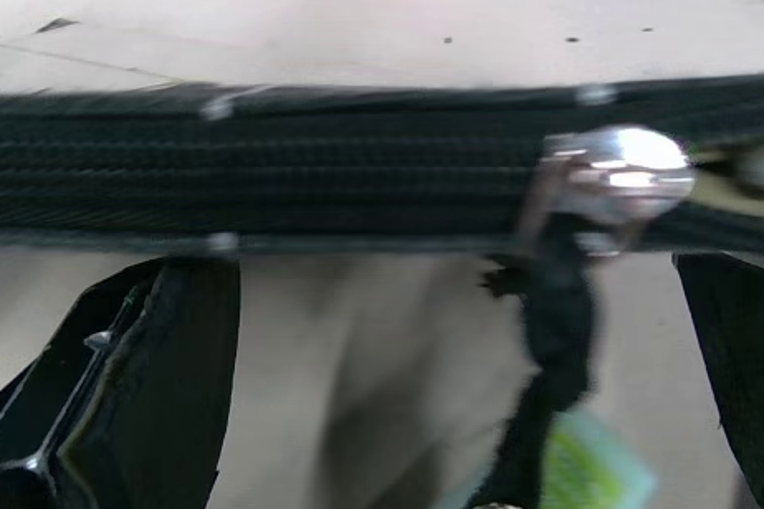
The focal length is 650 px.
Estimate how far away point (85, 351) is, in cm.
6.4
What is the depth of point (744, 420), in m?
0.081
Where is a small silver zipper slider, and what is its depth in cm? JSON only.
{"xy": [620, 176], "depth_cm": 6.7}
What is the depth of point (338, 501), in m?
0.122
